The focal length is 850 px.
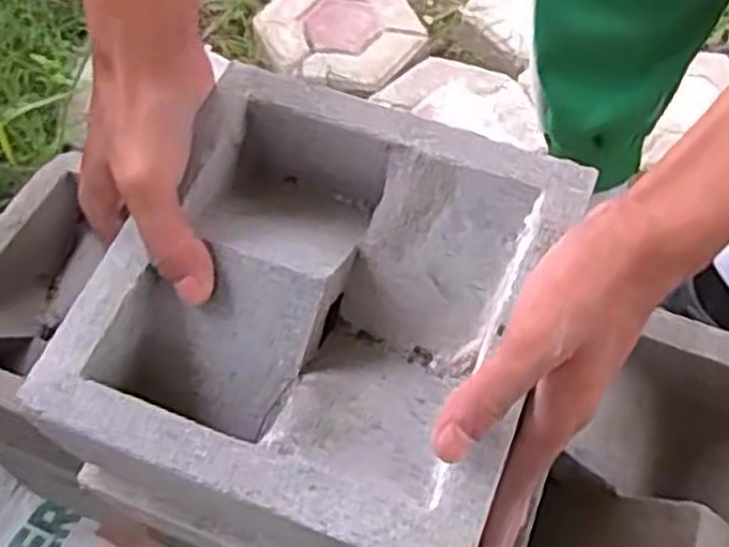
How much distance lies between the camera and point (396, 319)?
1.416 feet

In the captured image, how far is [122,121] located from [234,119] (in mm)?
69

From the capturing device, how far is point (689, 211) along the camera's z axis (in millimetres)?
314

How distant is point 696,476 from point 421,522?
0.217m

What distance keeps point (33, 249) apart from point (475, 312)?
0.375 meters

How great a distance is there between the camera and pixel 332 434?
1.198 ft

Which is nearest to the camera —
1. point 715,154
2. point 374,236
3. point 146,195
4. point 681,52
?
point 715,154

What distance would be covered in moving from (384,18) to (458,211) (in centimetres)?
72.0

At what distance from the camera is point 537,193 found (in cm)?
40.0

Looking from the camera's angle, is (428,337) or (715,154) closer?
(715,154)

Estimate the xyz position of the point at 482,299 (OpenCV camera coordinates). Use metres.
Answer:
(0.058, 0.012, 0.418)

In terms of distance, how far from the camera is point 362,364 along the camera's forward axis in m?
0.423

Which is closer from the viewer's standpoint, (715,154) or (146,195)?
(715,154)

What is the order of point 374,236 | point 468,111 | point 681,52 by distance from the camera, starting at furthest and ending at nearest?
1. point 468,111
2. point 681,52
3. point 374,236

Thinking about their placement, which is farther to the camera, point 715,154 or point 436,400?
point 436,400

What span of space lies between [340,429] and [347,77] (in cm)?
70.4

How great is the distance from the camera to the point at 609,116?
2.217 feet

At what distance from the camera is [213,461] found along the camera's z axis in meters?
0.349

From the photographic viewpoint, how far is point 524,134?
0.985 m

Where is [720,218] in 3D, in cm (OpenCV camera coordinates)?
(13.3, -2.0, 31.0)

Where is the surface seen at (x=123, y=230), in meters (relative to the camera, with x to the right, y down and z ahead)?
(-0.110, -0.020, 0.396)

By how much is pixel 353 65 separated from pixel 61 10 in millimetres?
369

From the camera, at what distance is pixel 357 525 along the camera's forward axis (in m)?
0.336
